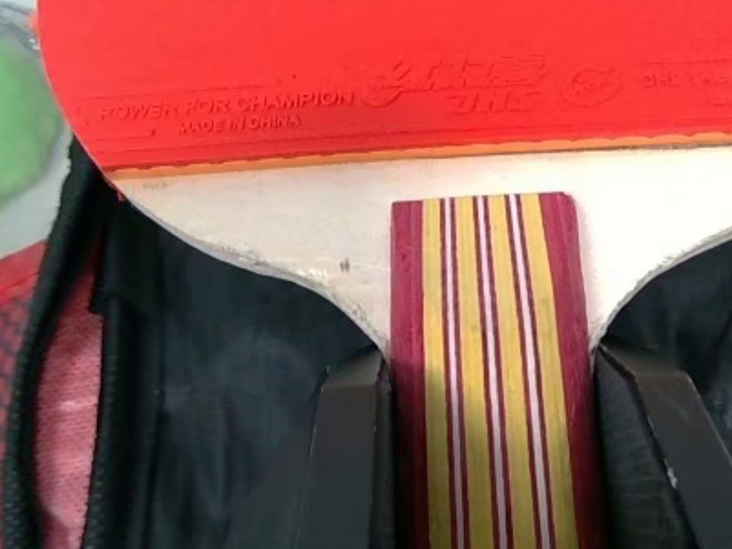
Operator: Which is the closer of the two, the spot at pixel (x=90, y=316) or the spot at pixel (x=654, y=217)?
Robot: The spot at pixel (x=654, y=217).
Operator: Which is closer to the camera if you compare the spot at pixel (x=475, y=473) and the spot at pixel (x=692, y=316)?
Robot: The spot at pixel (x=475, y=473).
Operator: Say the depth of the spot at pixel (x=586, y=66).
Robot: About 104 mm.
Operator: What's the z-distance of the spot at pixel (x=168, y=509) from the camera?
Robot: About 119 mm.
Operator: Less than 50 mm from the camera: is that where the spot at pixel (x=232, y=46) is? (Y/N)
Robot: N.
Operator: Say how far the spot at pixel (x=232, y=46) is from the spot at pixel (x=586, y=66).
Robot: About 53 mm.
